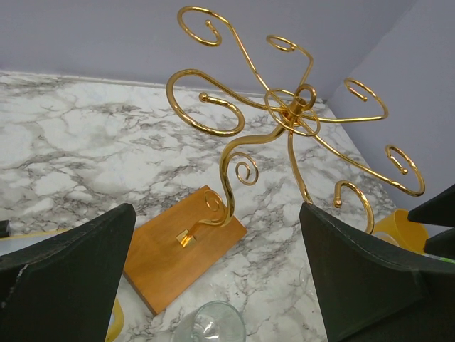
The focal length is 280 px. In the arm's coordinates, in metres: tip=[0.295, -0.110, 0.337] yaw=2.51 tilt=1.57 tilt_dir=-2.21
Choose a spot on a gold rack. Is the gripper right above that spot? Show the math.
Gold rack: pixel (291, 115)
Going straight down, the gripper lands at: (129, 326)
Offset right in the picture ~ 0.067 m
Offset up in the picture ~ 0.111 m
Picture right, in the arm's axes = (cos(yaw), sin(yaw)) = (cos(2.51), sin(2.51)) = (-0.807, 0.590)
Picture up, in the arm's axes = (-sin(yaw), cos(yaw)) = (-0.590, -0.807)
Move = offset right * picture right + offset up * picture up = 0.067 * (-0.807, 0.590) + 0.111 * (-0.590, -0.807) = (-0.120, -0.050) m
Target = tip + move = (0.295, -0.110) + (-0.120, -0.050) = (0.175, -0.160) m
Length of the move = sqrt((-0.120)**2 + (-0.050)**2) = 0.130 m
Lined up (within 0.02 m)? 0.130 >= 0.02, so no
